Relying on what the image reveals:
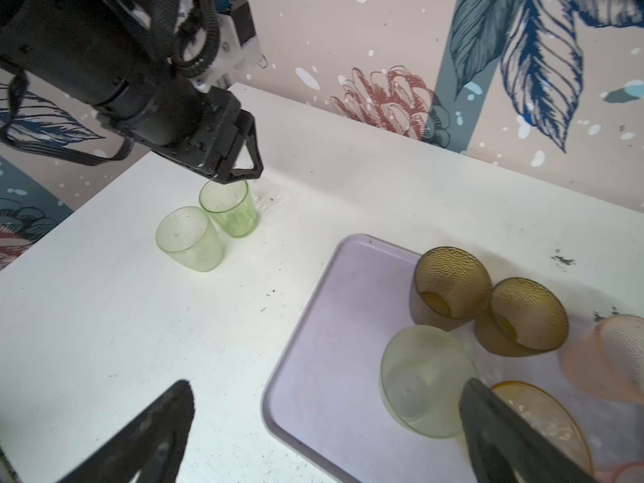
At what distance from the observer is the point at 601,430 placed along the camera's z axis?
0.284 meters

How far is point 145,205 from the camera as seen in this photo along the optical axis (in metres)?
0.515

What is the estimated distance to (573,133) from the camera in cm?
40.7

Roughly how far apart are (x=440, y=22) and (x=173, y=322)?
57.7 cm

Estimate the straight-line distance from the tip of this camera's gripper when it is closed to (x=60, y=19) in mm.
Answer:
206

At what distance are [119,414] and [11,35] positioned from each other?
37.1 centimetres

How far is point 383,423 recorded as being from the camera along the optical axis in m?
0.306

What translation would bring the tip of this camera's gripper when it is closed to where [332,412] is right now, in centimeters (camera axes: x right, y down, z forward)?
(1.1, 13.5, 22.1)

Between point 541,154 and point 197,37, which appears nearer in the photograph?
point 197,37

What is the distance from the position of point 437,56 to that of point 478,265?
0.346 meters

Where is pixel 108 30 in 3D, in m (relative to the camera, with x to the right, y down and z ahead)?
(-0.122, -0.113, 0.156)

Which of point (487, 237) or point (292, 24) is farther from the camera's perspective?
point (292, 24)

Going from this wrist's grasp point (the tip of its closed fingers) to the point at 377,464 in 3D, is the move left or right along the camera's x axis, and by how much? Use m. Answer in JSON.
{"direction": "right", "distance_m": 0.058}

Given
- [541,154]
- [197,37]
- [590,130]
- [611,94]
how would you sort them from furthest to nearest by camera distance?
[541,154], [590,130], [611,94], [197,37]

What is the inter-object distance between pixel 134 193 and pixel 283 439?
49.3cm

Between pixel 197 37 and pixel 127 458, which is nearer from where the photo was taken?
pixel 127 458

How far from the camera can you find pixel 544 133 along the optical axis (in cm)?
42.9

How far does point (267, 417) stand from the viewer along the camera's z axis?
317 mm

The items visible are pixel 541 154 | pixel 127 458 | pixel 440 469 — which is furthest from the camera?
pixel 541 154

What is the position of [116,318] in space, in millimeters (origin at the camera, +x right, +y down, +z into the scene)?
(-299, 105, 404)

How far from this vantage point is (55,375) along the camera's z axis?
0.371 meters

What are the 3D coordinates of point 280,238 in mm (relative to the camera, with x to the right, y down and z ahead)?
(-67, -4, 448)

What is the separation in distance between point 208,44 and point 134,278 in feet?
1.233

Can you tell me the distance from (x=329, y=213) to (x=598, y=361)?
36.1 cm

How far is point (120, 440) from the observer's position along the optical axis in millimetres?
68

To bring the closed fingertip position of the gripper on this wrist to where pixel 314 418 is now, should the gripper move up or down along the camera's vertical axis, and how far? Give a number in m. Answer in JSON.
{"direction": "down", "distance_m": 0.141}

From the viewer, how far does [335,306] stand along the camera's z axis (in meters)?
0.379
